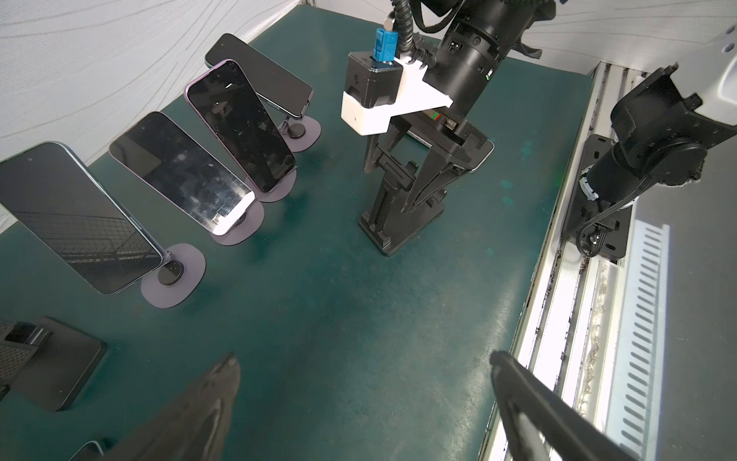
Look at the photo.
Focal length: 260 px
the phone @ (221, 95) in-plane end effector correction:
Left: 16 cm / up: 8 cm.
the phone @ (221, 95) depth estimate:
29 cm.
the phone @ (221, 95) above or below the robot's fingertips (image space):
Above.
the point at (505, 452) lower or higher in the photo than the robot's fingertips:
Lower.
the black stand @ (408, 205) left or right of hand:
Right.
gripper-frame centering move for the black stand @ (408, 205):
Right: 5 cm / down: 2 cm.
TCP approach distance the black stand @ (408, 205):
19 cm.
